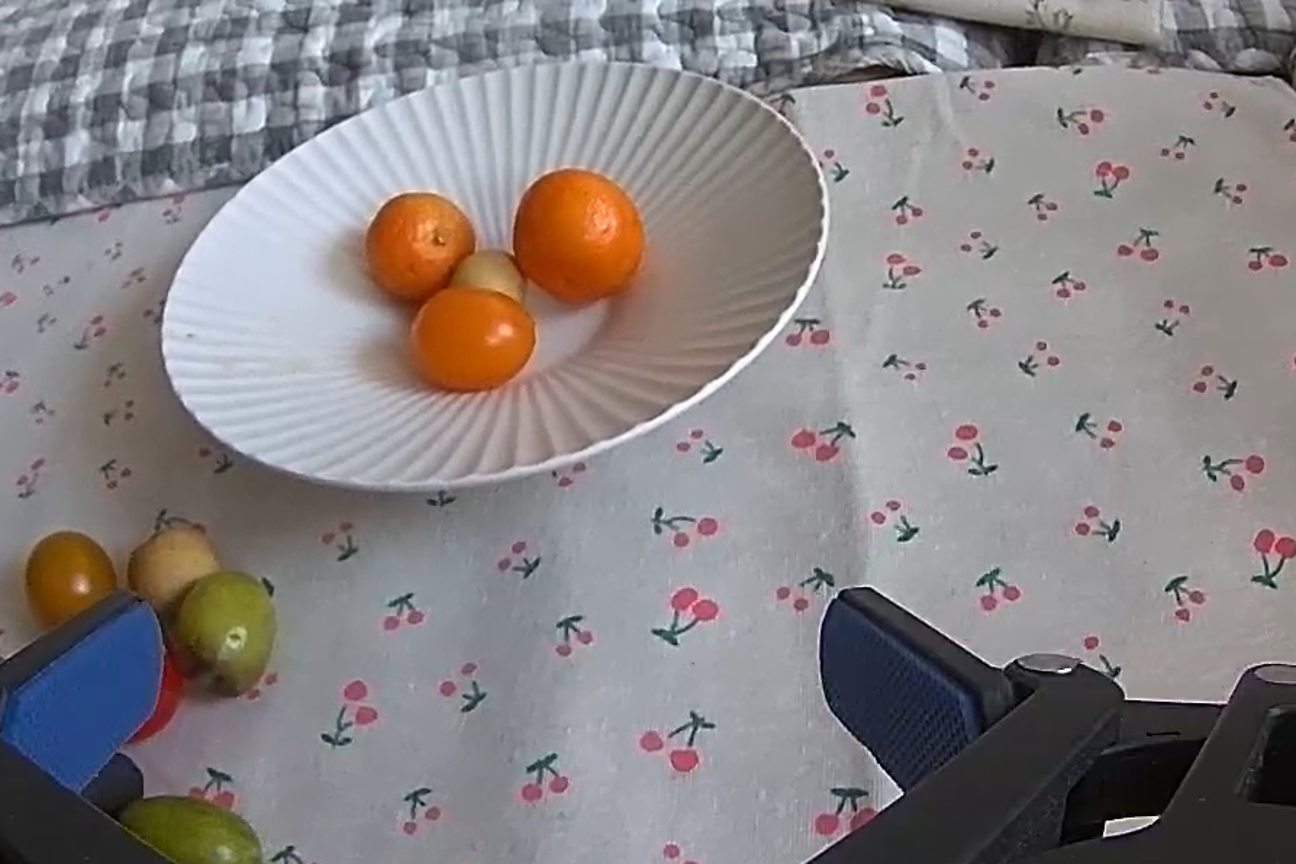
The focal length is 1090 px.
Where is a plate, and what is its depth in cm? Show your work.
Pixel: (274, 339)
Endpoints: (178, 398), (814, 156)
Apparent span = √((814 - 178)² + (398 - 156)²) = 680 px
True span ≈ 21.2 cm
Distance = focal length · true span / apparent span = 1090 · 21.2 / 680 = 34.0 cm
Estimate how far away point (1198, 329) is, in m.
0.28
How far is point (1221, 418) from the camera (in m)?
0.25
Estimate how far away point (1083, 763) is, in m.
0.07
